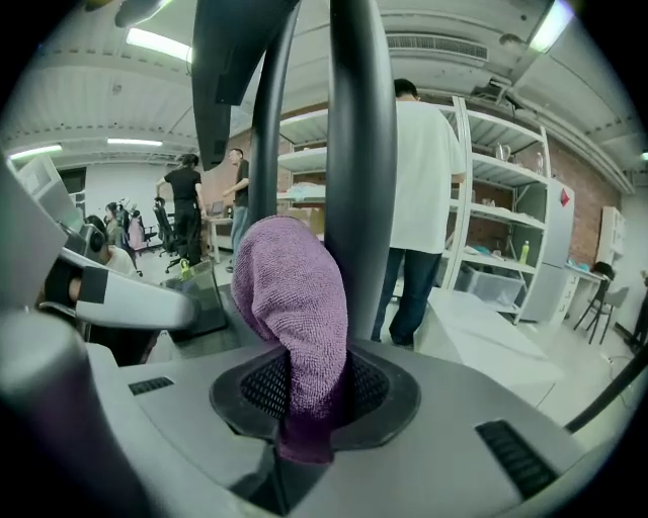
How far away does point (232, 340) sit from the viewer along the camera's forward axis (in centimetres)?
19.8

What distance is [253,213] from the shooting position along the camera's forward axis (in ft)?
0.80

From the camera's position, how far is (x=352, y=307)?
10.7cm

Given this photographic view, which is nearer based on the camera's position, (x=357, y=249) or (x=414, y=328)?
(x=357, y=249)

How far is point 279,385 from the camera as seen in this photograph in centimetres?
7.8

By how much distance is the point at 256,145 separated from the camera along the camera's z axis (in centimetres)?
21.1

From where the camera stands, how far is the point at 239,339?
7.95 inches

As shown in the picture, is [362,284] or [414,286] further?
[414,286]

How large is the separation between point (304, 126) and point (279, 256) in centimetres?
205.8

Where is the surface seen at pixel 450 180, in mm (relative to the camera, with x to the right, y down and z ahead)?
(529, -328, 472)

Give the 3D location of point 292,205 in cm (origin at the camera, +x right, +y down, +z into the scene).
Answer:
(-43.7, -84.2, 225.2)

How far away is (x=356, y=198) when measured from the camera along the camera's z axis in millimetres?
90

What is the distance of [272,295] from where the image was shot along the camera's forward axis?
9.5cm

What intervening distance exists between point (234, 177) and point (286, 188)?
1456mm

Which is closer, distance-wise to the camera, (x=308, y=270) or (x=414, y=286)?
(x=308, y=270)

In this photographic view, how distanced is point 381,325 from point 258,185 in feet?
2.76

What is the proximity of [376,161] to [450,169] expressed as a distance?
2.291ft

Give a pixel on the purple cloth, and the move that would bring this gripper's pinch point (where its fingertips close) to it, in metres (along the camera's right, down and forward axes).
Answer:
(294, 304), offset (-0.009, -0.027, -0.016)
